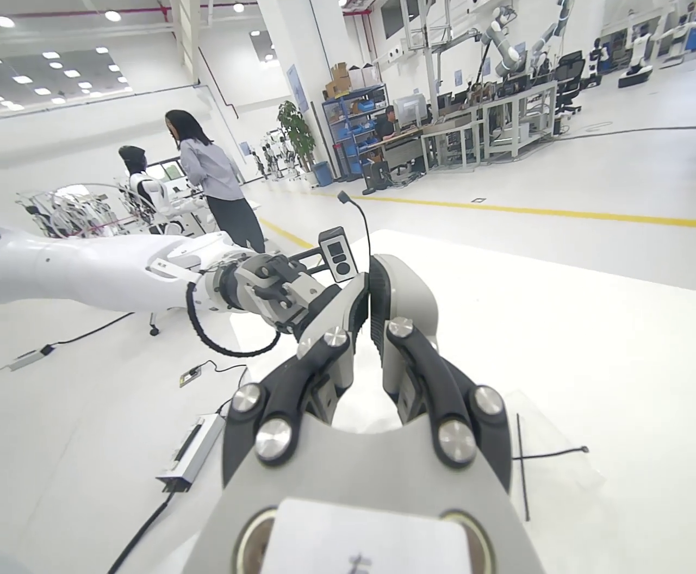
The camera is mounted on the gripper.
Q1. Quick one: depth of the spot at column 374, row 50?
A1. 18.4 feet

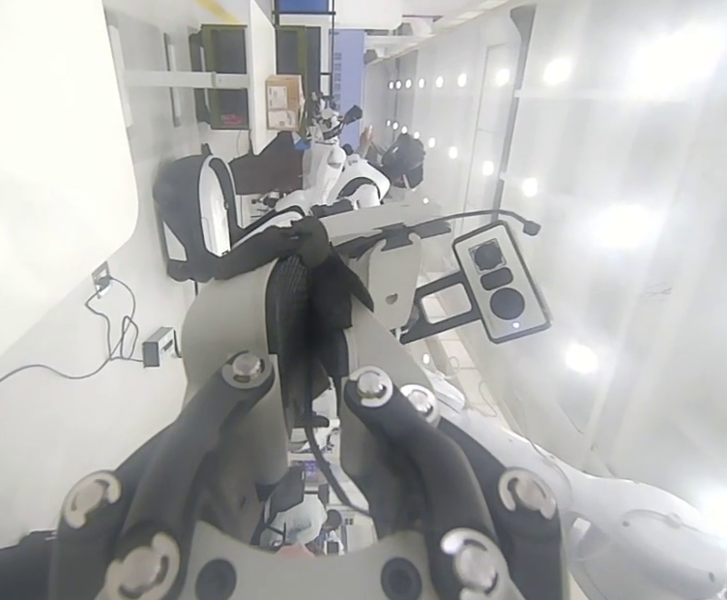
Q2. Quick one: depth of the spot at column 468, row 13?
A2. 20.0 feet

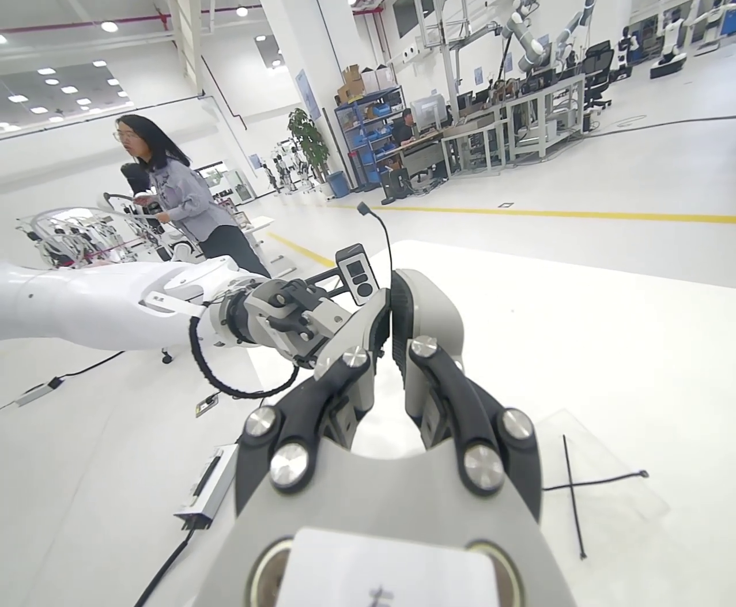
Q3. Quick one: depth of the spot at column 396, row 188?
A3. 13.1 feet

